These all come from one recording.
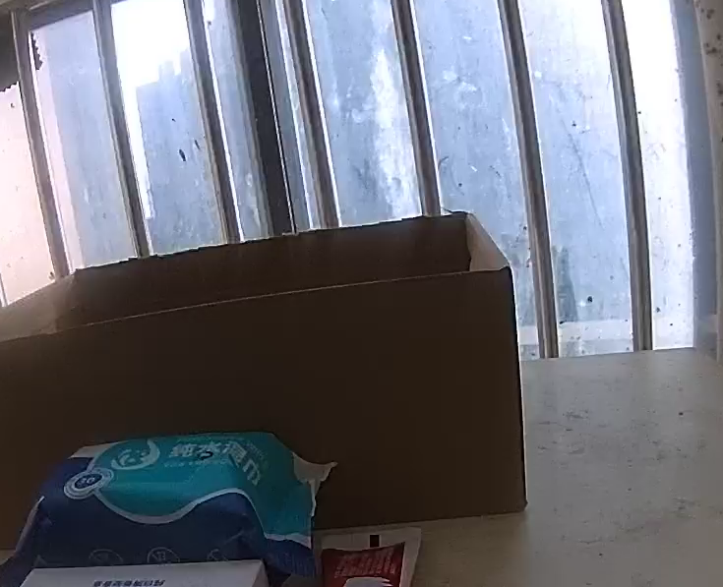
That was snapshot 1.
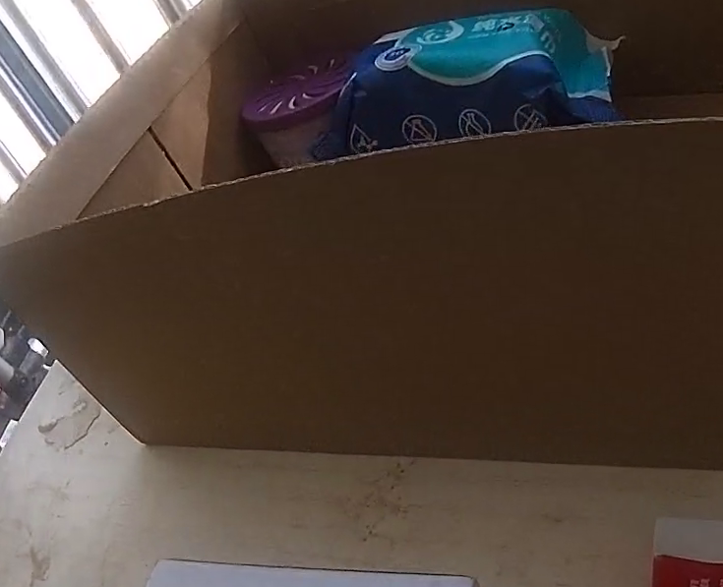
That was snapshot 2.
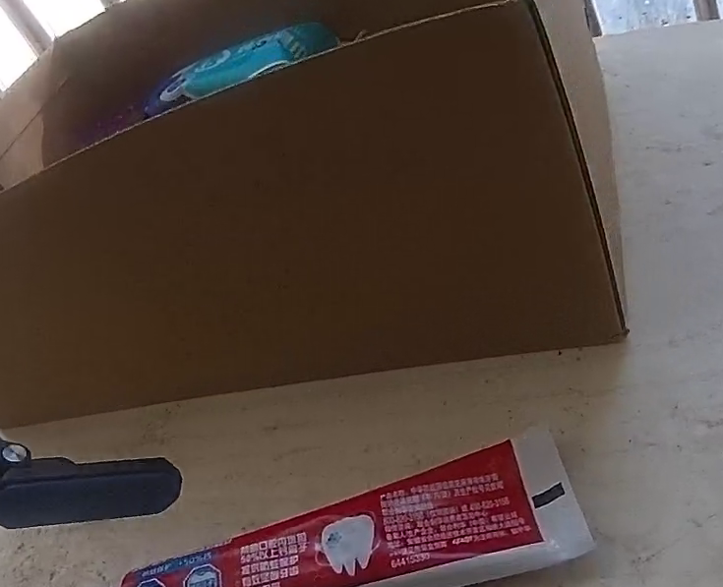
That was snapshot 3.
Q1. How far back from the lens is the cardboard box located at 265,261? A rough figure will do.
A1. Around 22 cm

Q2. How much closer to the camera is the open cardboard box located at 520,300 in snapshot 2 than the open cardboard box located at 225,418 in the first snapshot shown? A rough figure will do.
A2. 15 cm

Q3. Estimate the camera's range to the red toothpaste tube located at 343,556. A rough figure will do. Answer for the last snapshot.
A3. Around 17 cm

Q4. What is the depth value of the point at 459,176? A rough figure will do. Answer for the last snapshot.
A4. Around 19 cm

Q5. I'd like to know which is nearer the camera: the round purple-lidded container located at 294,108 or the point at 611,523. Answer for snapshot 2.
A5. The point at 611,523

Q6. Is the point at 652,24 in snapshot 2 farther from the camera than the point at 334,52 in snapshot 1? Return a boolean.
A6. False

